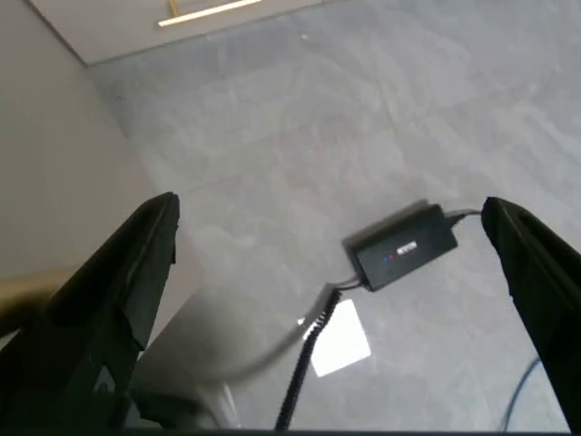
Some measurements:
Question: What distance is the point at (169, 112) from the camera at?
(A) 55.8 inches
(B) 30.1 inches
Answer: B

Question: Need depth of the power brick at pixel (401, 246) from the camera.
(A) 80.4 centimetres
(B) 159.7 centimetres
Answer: A

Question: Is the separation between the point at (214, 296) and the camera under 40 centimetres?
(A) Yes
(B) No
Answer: B

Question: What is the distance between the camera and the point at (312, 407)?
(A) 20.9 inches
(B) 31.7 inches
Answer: B

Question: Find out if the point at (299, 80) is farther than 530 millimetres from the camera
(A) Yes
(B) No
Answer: A

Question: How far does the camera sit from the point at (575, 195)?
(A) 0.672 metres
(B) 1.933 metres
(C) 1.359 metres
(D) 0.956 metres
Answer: D

